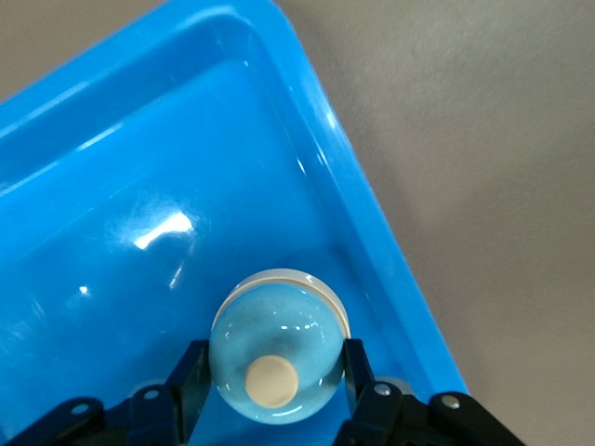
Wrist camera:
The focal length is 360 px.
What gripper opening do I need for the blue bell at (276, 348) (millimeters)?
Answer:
52
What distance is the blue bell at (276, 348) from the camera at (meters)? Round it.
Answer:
0.13
